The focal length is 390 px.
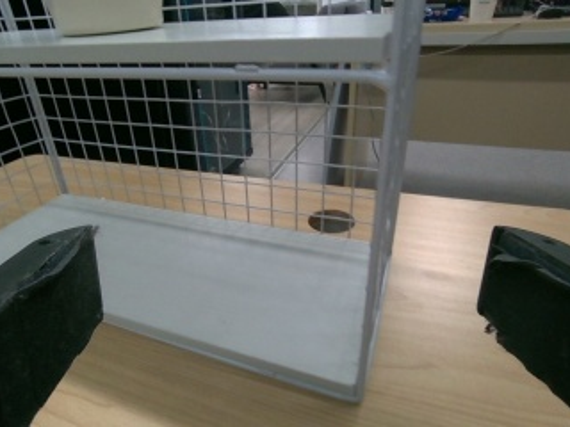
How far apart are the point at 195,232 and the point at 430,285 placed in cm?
22.0

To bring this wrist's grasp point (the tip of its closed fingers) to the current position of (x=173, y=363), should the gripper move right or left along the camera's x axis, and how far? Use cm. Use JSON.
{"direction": "left", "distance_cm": 7.8}

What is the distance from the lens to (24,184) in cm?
55.2

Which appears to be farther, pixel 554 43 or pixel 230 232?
pixel 554 43

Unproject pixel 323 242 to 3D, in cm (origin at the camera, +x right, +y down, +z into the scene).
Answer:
(3.4, 2.7, 35.7)

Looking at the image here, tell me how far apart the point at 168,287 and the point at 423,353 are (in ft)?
0.642

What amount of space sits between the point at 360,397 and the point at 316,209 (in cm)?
24.7

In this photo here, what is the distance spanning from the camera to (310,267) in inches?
12.79

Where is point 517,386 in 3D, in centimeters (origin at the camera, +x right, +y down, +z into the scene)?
(14.3, 10.7, 24.8)

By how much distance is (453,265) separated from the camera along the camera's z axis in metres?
0.352

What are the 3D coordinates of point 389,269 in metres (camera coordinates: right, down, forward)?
(0.091, 0.049, 0.348)

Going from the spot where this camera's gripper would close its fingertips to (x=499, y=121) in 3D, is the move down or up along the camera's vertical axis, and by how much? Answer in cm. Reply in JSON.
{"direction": "up", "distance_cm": 33.8}

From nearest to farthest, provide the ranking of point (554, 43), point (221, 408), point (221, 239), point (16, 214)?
point (221, 408)
point (221, 239)
point (16, 214)
point (554, 43)

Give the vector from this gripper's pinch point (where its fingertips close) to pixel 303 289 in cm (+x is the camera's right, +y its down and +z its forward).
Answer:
(1.4, 5.0, 19.1)

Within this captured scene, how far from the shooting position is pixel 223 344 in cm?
25.7

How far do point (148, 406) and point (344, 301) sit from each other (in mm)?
151

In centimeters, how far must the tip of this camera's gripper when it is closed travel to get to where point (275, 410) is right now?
16.5

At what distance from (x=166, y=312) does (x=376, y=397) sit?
0.511ft

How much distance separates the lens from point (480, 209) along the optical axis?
43.7 cm

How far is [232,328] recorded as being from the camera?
26.9 cm

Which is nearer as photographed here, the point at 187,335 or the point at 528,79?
the point at 187,335

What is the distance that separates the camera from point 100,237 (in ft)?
1.239

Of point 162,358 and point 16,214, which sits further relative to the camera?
point 16,214

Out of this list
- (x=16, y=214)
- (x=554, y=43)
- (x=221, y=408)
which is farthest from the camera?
(x=554, y=43)

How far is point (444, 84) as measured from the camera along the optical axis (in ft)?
4.706

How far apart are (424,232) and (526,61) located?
1.250 metres

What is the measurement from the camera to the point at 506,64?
1350 mm
